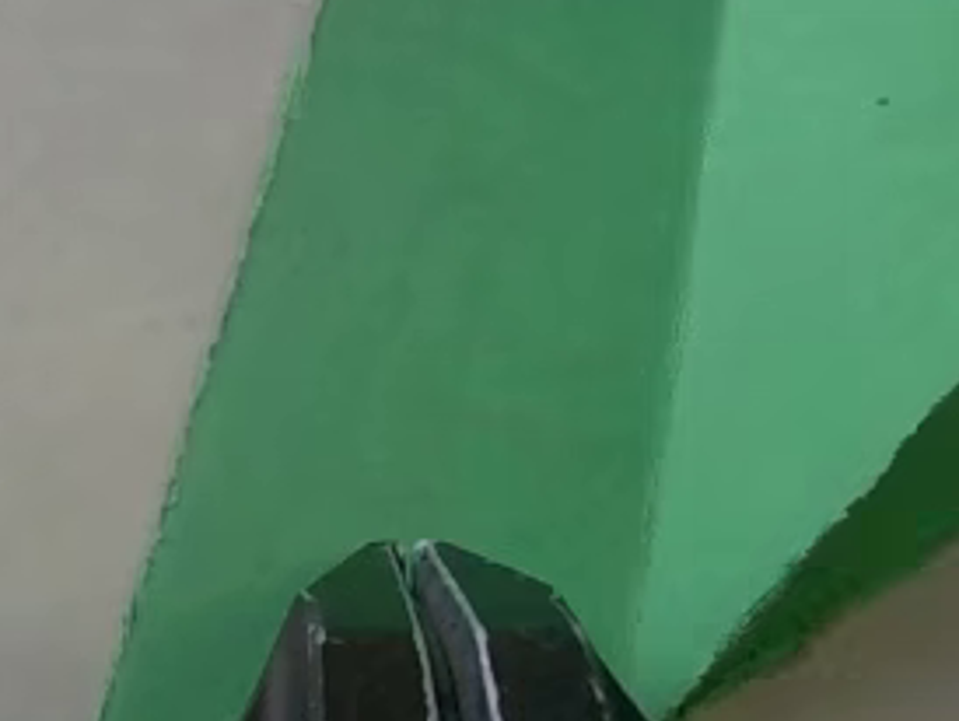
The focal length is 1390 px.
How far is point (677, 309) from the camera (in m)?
0.118
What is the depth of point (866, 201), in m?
0.111
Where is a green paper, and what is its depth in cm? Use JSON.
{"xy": [670, 281], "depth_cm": 11.9}
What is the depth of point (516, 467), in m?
0.108
